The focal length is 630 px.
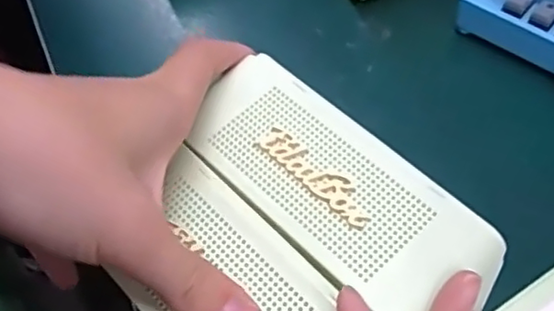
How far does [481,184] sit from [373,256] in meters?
0.18

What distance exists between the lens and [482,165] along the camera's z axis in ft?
1.23

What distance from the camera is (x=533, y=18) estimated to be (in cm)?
37.4

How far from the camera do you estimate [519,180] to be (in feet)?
1.20

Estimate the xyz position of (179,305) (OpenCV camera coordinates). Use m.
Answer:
(-0.030, 0.047, 0.194)

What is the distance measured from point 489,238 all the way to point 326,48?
22.6 centimetres

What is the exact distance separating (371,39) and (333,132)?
0.19 m

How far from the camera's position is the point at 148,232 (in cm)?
18.9

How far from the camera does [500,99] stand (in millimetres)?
391

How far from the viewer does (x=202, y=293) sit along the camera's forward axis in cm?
19.6

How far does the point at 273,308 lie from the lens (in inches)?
8.15

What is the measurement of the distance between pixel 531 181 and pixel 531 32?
8.9cm

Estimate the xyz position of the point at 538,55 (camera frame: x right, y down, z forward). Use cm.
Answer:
(15.8, -5.9, 37.5)

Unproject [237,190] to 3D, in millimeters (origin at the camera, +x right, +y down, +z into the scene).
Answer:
(-14, 14, 236)

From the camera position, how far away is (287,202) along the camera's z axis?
0.23m

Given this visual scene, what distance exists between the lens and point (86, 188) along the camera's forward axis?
0.18 metres

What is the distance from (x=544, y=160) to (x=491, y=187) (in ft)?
0.12
